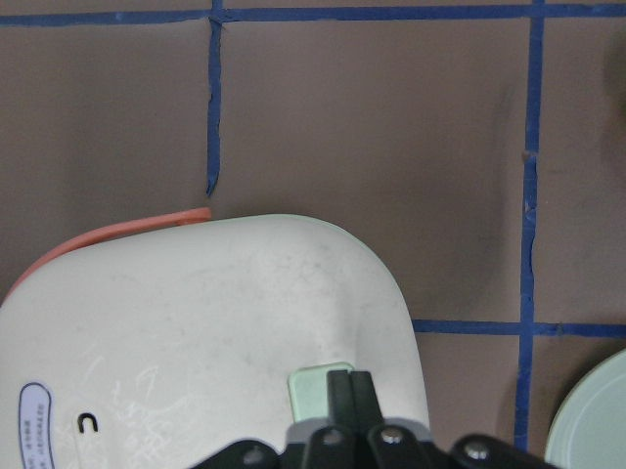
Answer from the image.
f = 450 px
Q1. Estimate depth: pixel x=329, y=231. Round it.
A1. approx. 19cm

Q2. I need to know: is the button @ x=311, y=388 over 10cm from the camera?
A2. yes

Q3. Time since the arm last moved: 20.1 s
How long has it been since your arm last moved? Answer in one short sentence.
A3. It has been 20.1 s since my arm last moved.

Q4. Need to know if pixel x=102, y=154 is further from the camera than pixel x=138, y=252.
A4. yes

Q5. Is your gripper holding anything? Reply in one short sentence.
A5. No, my gripper isn't holding anything, though its fingers are over the white object.

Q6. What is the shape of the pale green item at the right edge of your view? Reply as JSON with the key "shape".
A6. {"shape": "round"}

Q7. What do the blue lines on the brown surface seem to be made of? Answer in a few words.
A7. Strips of blue tape

